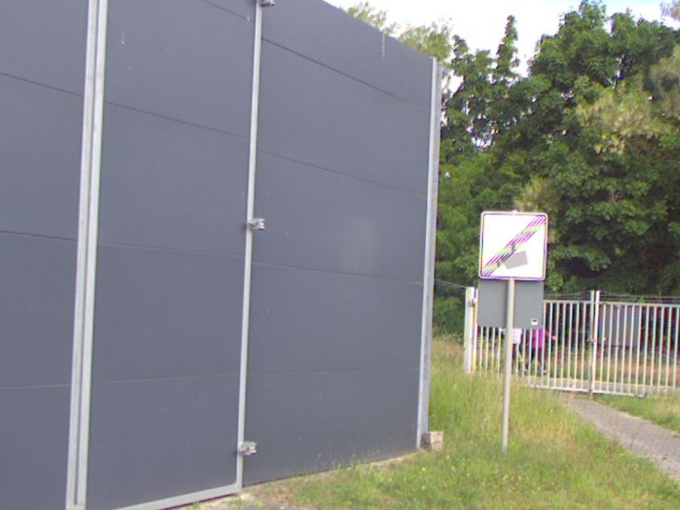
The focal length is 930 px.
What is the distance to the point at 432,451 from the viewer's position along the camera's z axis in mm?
8392

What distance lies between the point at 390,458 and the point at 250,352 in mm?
2146

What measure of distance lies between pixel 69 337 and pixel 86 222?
2.12 ft

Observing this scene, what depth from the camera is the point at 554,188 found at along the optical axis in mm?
30063

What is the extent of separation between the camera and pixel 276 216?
23.2 ft

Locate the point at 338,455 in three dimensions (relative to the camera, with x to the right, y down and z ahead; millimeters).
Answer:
(-22, 1617, 7720)

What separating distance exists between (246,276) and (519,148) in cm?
3491

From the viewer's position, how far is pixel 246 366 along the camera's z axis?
266 inches

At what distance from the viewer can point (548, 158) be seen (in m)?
30.4

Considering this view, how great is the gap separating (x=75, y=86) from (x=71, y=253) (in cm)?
91

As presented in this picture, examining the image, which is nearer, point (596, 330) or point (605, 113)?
point (596, 330)

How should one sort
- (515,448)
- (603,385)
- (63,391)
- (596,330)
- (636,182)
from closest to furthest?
(63,391) < (515,448) < (596,330) < (603,385) < (636,182)

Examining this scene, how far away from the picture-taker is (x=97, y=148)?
5352mm

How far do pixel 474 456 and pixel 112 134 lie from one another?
392 centimetres

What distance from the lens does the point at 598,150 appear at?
29.2 metres

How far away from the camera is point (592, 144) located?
95.1 feet

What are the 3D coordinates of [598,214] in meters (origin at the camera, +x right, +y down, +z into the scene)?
(7.69, -1.13, 28.64)

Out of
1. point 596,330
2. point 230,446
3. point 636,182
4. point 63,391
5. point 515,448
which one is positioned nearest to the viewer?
point 63,391

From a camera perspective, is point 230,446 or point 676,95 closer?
point 230,446

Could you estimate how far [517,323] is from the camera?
24.1m

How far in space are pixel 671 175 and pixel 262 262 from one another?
2509cm

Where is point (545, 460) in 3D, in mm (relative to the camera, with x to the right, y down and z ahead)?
(1770, 1728, 8142)

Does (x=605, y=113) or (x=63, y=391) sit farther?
(x=605, y=113)
